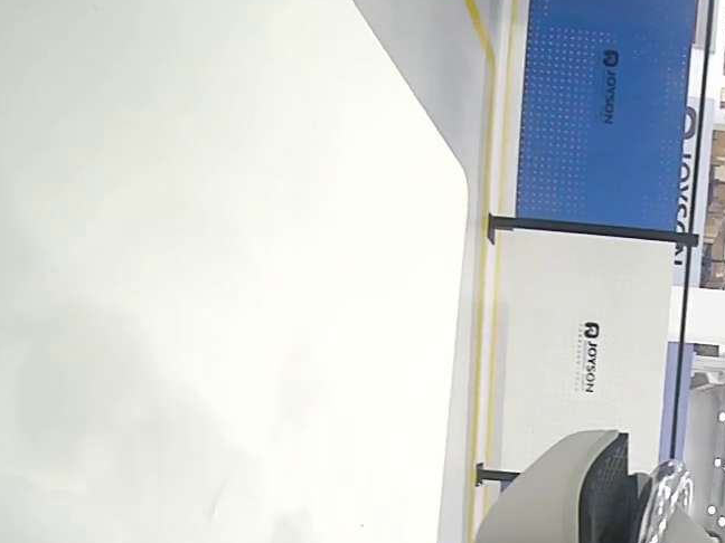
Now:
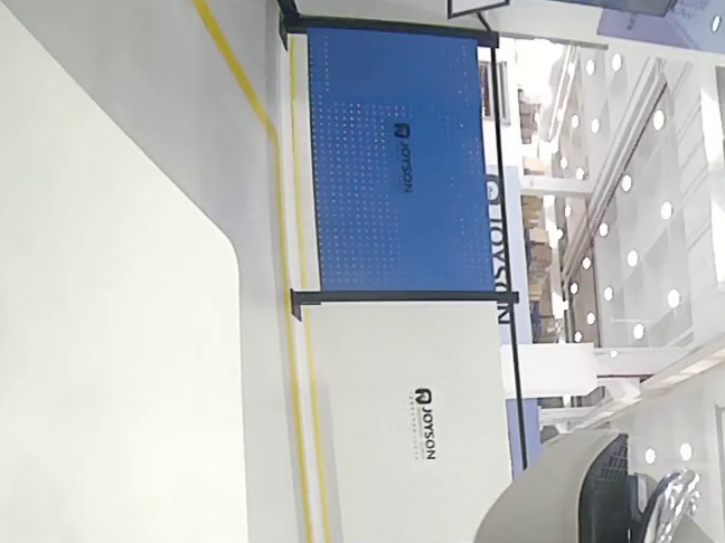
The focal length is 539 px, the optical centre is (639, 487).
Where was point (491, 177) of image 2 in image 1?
[690, 110]
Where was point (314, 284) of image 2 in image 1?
[510, 210]
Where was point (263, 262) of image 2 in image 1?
[470, 184]
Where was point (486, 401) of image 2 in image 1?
[647, 342]
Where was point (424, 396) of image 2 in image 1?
[592, 329]
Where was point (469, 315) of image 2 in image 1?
[646, 254]
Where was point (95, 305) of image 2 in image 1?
[366, 231]
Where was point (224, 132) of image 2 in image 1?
[449, 54]
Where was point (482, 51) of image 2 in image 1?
out of view
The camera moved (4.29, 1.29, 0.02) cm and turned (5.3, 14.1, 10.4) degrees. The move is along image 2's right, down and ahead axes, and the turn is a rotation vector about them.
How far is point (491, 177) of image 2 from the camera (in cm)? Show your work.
Match in image 1: (690, 110)
Lens distortion: too large to triangulate
Depth by eye: about 281.6 cm
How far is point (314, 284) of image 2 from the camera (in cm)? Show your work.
Match in image 1: (510, 210)
Lens distortion: too large to triangulate
Depth by eye: about 260.4 cm
